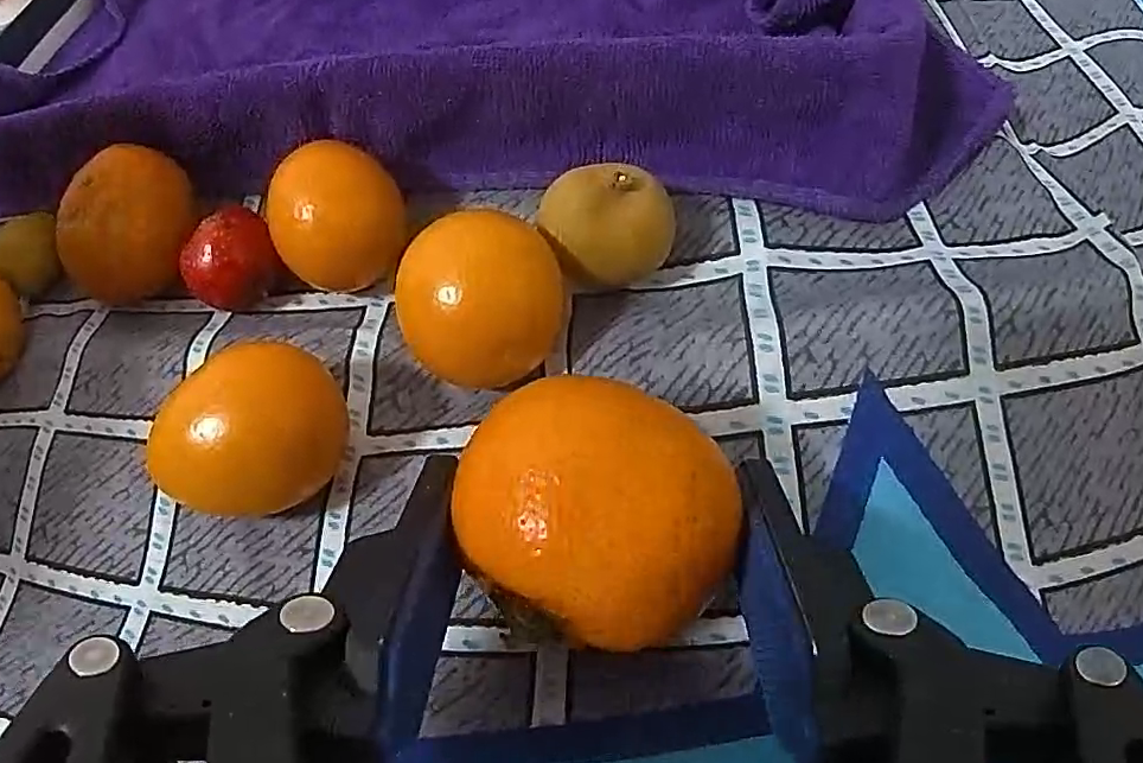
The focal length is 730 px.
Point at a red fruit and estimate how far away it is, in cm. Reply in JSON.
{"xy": [227, 256], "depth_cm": 15.1}
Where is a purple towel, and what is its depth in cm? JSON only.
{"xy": [491, 7], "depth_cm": 22.0}
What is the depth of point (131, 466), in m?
0.136
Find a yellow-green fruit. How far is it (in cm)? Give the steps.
Position in the image: (610, 227)
Edge pixels: (576, 168), (646, 279)
Span in pixels = √((646 − 576)² + (279 − 168)²) = 131 px
True span ≈ 2.6 cm
Depth = focal length × true span ÷ span in pixels = 730 × 2.6 ÷ 131 = 14.5 cm
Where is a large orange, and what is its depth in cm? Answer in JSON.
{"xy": [598, 512], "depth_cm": 8.9}
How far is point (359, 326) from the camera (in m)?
0.155
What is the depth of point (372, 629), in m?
0.070
